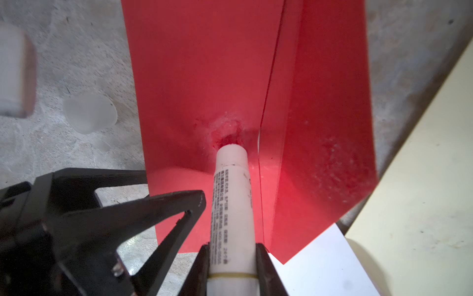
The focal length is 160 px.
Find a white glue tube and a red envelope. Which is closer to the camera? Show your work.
White glue tube: at (232, 280), depth ≈ 6.7 cm
Red envelope: at (245, 69), depth ≈ 10.4 cm
Depths: 6.7 < 10.4
Answer: white glue tube
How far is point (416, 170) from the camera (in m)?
0.105
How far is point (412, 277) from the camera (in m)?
0.136
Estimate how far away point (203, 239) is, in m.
0.167
